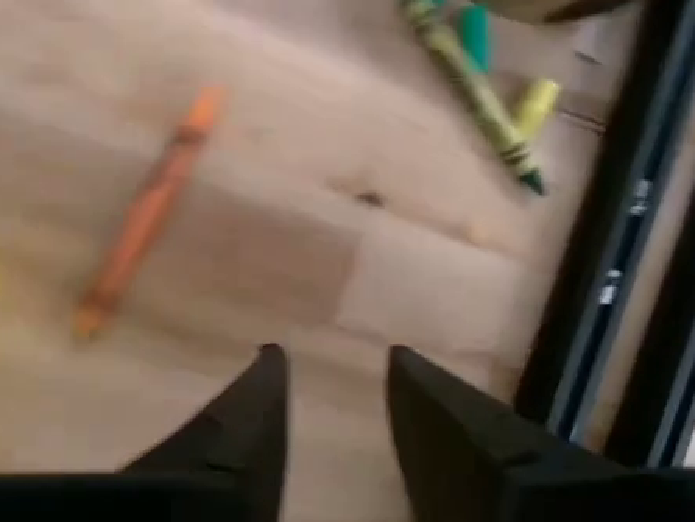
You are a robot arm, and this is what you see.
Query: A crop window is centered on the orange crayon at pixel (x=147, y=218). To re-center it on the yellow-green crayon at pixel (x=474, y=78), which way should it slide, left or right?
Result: right
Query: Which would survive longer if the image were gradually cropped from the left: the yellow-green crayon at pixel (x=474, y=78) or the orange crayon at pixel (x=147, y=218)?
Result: the yellow-green crayon
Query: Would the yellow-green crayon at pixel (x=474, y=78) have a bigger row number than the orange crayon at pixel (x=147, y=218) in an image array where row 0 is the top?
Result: no
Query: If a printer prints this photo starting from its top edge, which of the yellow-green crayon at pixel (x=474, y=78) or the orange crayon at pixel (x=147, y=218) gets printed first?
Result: the yellow-green crayon
